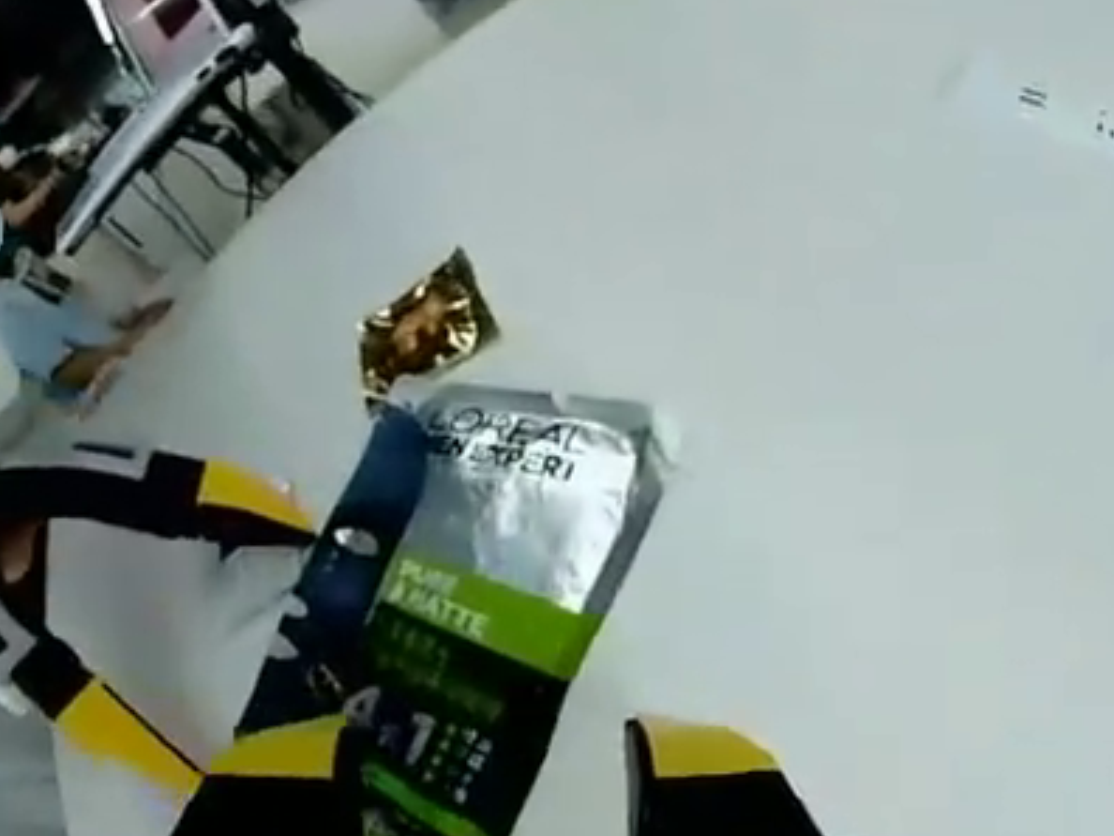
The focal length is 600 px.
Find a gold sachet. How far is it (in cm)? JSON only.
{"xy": [417, 313], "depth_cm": 25.4}
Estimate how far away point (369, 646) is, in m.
0.180
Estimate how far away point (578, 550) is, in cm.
16.2
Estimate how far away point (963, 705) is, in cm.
9.2
